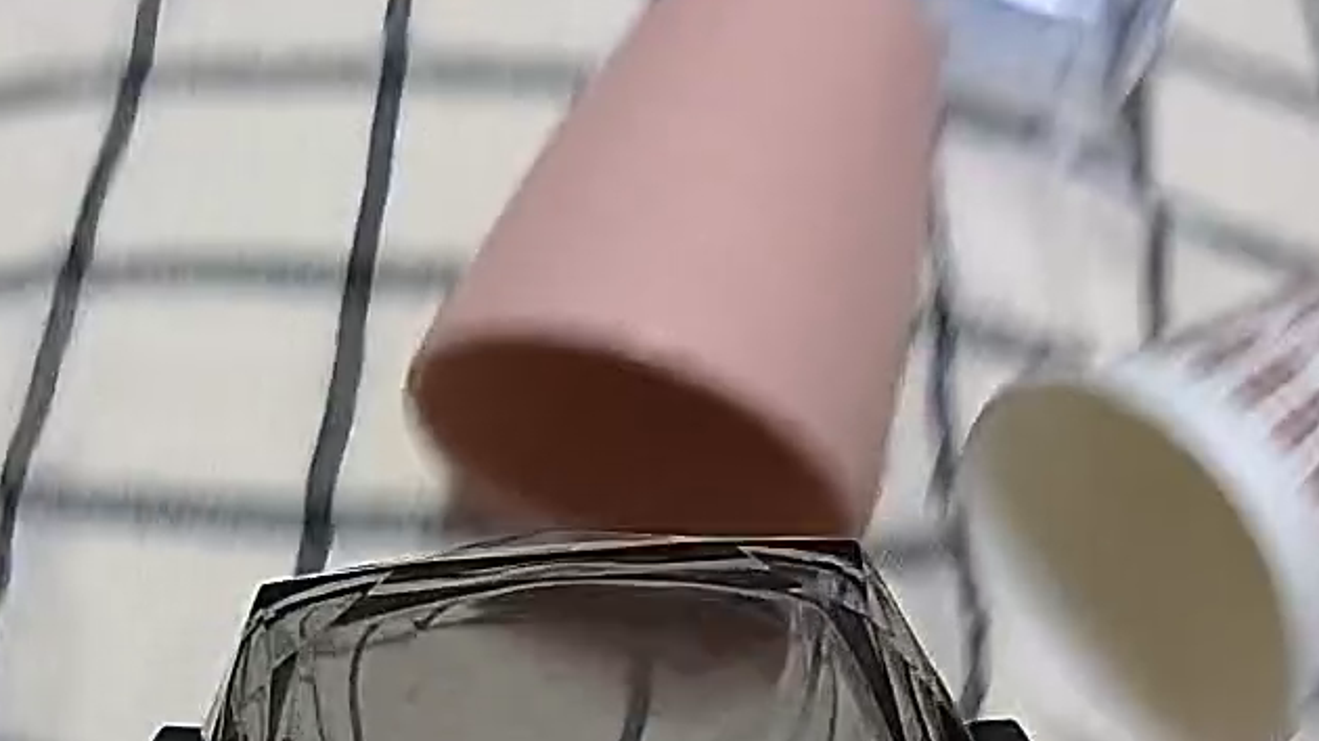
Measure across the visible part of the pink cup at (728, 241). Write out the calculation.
Real size ≈ 6.7 cm
Opposite edges: (512, 194), (923, 285)
Size in pixels = √((923 − 512)² + (285 − 194)²) = 421 px
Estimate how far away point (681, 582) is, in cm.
11.0
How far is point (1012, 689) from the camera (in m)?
0.219
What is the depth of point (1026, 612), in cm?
22.3
